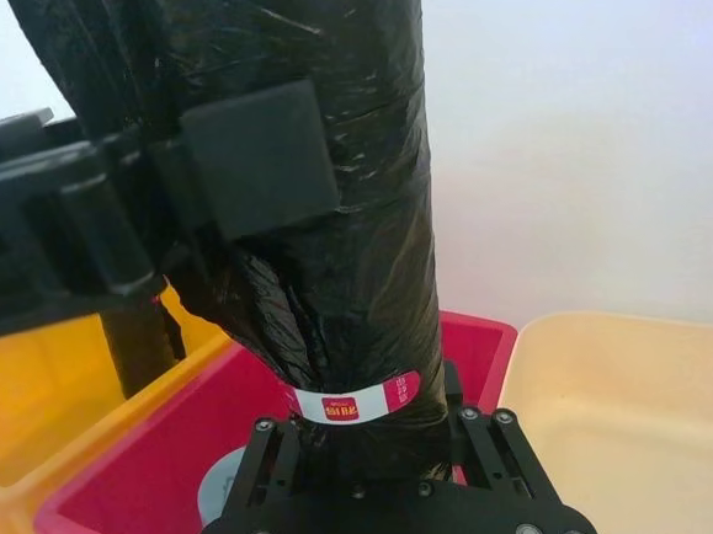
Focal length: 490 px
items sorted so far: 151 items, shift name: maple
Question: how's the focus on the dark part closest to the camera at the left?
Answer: pretty blurry and out of focus

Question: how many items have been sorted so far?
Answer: 151 items have been sorted so far.

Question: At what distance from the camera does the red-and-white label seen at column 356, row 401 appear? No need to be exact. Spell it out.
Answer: Ten centimetres.

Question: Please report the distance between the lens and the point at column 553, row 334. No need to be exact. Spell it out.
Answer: Thirty-five centimetres.

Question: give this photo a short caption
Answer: robot gripper above colorful plastic bins

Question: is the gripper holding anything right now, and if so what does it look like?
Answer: not clear, black plastic wrap hides the view

